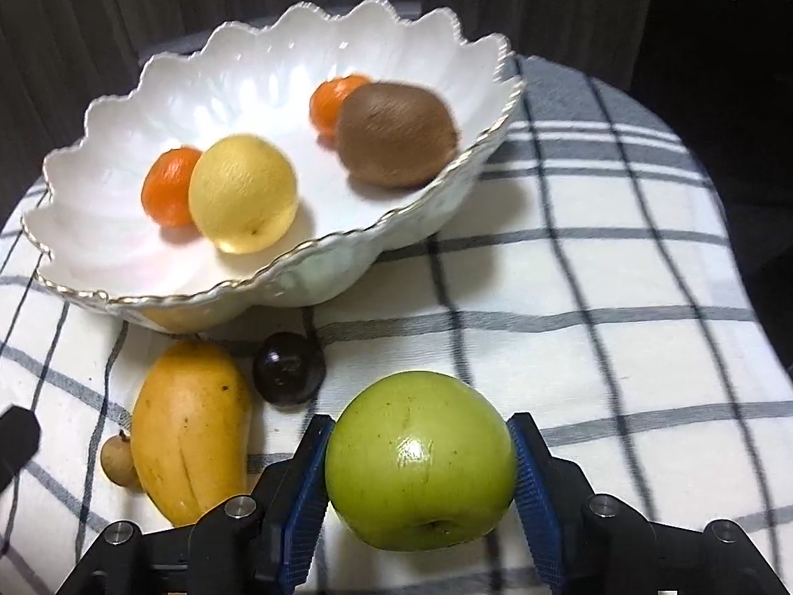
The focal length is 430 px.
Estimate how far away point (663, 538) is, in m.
0.065
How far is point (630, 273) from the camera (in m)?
0.199
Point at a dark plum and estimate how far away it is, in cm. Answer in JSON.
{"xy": [289, 369], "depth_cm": 15.6}
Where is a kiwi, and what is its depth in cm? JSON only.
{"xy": [397, 135], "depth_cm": 19.1}
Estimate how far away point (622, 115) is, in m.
0.287
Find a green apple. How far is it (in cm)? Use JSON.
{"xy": [421, 470], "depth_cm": 8.5}
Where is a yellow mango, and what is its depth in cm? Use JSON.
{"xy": [188, 431], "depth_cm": 12.7}
